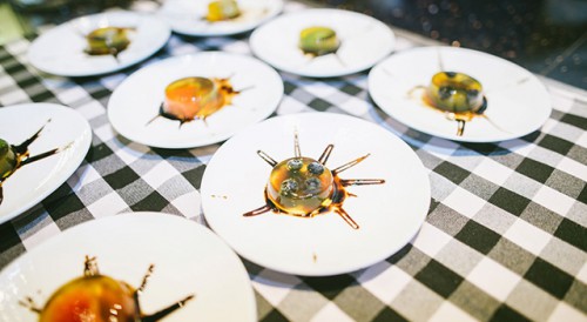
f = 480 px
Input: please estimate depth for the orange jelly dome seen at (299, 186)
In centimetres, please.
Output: 42.7 centimetres
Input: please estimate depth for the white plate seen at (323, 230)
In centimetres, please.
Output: 41.3 centimetres
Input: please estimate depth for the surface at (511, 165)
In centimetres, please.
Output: 49.5 centimetres
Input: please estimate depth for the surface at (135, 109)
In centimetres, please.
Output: 57.4 centimetres
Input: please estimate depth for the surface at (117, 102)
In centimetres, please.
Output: 57.7 centimetres
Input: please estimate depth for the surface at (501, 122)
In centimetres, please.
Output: 52.4 centimetres
